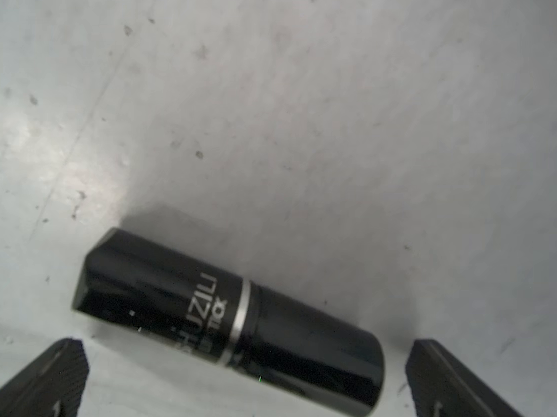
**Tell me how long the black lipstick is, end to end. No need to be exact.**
~80 millimeters.

